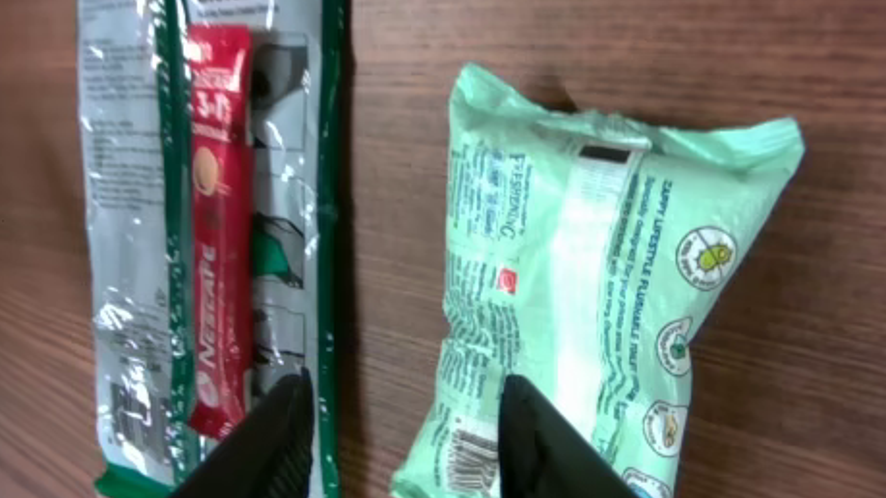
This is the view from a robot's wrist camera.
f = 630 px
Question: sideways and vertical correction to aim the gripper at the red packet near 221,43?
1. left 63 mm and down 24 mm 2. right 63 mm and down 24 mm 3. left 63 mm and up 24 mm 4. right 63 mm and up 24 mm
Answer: 3

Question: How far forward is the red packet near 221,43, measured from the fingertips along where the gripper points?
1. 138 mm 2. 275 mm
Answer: 1

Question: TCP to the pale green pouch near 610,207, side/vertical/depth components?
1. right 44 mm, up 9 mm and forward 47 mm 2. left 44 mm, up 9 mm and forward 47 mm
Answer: 1

